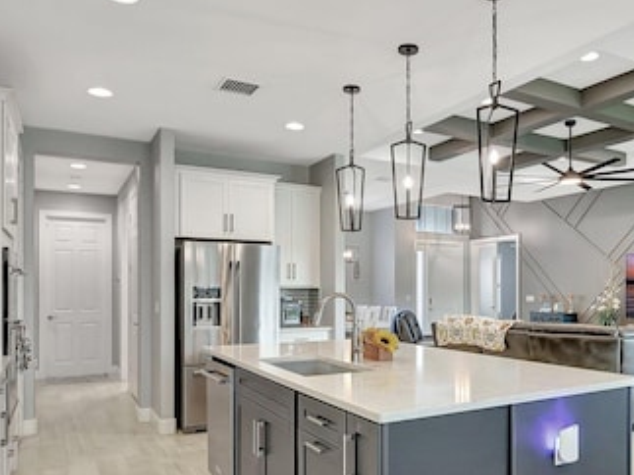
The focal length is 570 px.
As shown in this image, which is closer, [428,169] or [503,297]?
[428,169]

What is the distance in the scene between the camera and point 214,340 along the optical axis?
209 inches

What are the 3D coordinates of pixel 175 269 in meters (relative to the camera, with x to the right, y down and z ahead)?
(-1.26, 0.32, 5.43)

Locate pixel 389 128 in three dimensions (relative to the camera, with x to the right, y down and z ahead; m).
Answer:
(0.68, -0.96, 5.24)

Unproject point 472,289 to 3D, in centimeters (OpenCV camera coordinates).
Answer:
(322, 108, 1134)

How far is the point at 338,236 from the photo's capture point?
5.98 meters

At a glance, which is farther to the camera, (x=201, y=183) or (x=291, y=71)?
(x=201, y=183)

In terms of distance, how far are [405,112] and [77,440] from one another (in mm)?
3857

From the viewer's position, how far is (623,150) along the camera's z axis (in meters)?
7.33

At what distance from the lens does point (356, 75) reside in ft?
13.0

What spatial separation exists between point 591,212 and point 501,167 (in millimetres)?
2712

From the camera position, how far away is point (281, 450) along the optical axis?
250cm

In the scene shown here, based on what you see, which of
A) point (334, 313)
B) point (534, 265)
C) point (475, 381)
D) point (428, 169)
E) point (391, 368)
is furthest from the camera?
point (534, 265)

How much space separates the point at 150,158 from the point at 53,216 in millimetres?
3343

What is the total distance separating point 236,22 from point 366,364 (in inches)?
77.1

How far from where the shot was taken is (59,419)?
5.71 m

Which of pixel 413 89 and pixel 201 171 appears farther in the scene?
pixel 201 171

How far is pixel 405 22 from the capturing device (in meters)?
3.17

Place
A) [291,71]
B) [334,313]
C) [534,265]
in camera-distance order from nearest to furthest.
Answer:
[291,71], [334,313], [534,265]

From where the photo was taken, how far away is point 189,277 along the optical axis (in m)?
5.31

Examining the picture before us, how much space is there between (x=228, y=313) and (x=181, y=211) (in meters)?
1.05

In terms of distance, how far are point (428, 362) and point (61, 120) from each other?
3.95 m

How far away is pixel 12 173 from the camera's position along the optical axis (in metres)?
4.38
